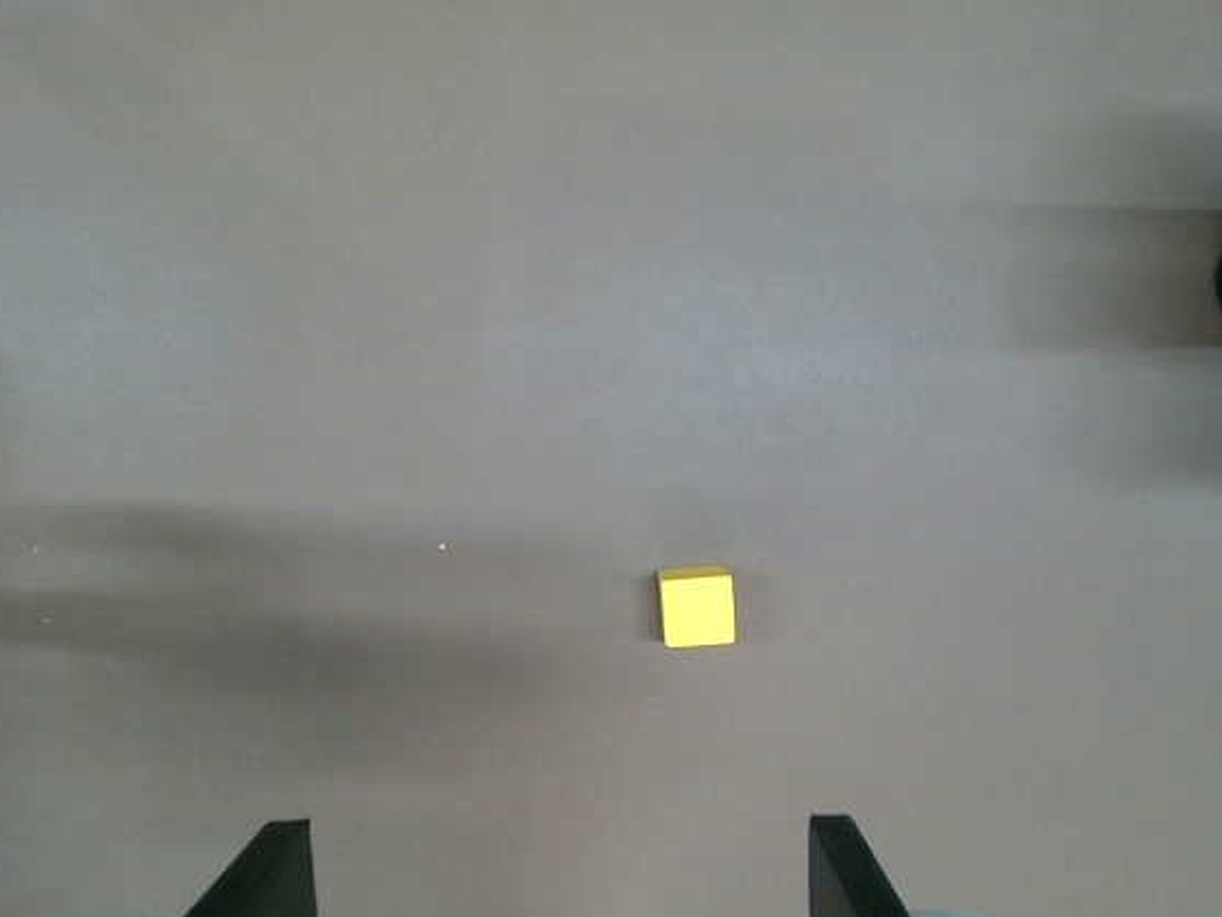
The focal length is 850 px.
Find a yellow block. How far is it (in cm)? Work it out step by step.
Pixel: (695, 593)
Endpoints: (694, 568), (700, 646)
Size in the image = sqrt((700 - 694)^2 + (646 - 568)^2) = 78 px
Actual size: about 5.6 cm
Distance = focal length * actual size / size in the image = 850 * 5.6 / 78 = 61.0 cm
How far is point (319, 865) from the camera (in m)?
0.673
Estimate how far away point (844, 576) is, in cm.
64.1
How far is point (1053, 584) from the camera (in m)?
0.641
